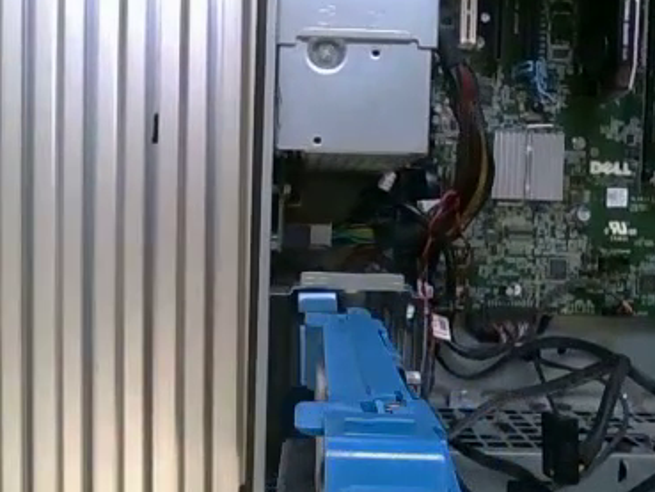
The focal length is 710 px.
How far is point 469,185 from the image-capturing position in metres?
0.379

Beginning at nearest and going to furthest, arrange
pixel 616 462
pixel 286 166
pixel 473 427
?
pixel 286 166 → pixel 616 462 → pixel 473 427

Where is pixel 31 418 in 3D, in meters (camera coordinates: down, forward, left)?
(0.117, 0.467, 0.201)

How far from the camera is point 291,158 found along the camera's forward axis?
1.052 feet

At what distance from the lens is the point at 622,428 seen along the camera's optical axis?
0.408m

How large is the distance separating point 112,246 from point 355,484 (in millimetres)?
391

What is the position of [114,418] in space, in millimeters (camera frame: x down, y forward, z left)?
(116, 468, 144)

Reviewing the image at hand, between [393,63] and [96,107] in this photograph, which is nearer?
[393,63]

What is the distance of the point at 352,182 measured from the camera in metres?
0.388

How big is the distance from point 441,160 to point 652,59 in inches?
6.08

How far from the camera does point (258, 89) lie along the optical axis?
29.0 cm

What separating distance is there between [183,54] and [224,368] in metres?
0.212

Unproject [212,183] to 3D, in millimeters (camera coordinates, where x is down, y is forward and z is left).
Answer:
(-42, 471, 78)

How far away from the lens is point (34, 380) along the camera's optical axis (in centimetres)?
46.5

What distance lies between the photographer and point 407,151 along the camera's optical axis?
0.975 ft

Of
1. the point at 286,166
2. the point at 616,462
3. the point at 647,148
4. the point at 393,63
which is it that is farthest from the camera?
the point at 647,148

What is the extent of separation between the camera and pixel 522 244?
1.480ft

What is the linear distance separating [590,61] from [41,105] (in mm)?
346

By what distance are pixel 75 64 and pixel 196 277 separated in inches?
6.35

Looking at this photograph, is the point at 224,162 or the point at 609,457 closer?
the point at 609,457

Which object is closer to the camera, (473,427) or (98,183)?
(473,427)

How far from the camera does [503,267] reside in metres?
0.452

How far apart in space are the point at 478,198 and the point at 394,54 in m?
0.116
